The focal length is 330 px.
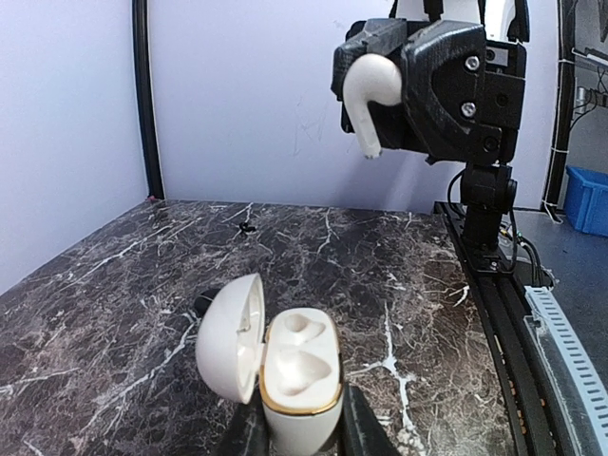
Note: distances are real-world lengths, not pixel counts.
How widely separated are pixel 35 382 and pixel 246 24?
2.488ft

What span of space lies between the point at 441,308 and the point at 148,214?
0.615 metres

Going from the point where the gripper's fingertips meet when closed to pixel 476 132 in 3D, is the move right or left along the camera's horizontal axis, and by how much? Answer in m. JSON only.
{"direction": "right", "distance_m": 0.081}

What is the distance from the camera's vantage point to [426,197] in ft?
2.291

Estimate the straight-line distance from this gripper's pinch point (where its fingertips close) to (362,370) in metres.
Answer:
0.219

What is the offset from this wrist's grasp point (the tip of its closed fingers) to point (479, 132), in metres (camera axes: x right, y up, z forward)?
(0.084, 0.100, 0.040)

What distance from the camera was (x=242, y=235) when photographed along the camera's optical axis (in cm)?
56.8

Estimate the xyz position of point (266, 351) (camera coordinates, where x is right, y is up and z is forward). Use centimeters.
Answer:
(-0.8, -3.4, 8.6)

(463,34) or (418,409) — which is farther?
(418,409)

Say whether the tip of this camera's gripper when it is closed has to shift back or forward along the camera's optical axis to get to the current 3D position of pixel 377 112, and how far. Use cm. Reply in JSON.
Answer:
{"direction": "forward", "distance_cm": 1.9}

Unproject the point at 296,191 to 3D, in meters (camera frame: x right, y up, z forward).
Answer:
(0.001, 0.090, 0.771)

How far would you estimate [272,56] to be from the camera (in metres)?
0.655

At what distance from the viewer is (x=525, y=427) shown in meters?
0.198

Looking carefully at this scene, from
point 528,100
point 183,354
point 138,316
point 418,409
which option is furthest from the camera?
point 528,100

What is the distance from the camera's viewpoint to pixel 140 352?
12.07 inches

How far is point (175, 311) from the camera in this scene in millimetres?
376

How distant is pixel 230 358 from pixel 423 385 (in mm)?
255

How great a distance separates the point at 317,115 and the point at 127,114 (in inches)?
18.75

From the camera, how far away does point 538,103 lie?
0.543 m

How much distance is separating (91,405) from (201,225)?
1.364ft

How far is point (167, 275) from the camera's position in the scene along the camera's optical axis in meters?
0.450

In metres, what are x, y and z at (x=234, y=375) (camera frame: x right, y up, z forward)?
(-0.015, -0.036, 0.073)

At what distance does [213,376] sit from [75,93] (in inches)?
28.56

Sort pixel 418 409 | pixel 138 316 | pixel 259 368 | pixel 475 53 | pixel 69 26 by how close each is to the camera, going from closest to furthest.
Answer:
pixel 259 368 → pixel 475 53 → pixel 418 409 → pixel 138 316 → pixel 69 26

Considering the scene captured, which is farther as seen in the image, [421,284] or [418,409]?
[421,284]

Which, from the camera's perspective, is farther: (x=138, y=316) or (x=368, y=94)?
(x=138, y=316)

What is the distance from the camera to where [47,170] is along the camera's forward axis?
0.505 m
